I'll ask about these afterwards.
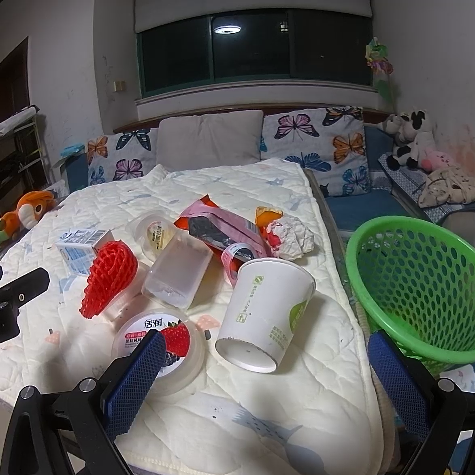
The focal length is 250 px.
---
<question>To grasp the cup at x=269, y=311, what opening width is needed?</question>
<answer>58 millimetres</answer>
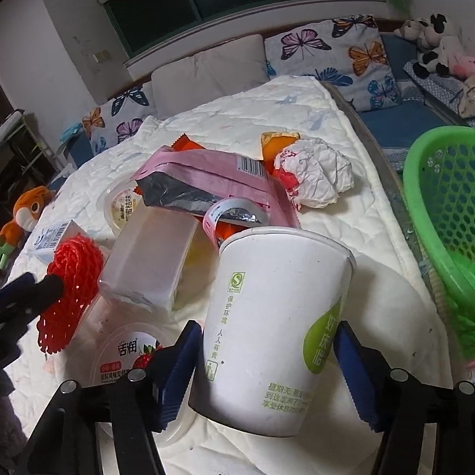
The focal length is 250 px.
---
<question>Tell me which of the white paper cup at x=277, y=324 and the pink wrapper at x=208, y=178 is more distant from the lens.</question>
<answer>the pink wrapper</answer>
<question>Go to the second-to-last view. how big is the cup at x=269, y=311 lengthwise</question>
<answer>102 millimetres</answer>
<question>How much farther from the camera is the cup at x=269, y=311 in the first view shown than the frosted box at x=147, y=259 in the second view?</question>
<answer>32 millimetres</answer>
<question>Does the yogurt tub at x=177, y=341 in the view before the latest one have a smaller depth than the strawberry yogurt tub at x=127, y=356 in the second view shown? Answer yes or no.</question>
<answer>no</answer>
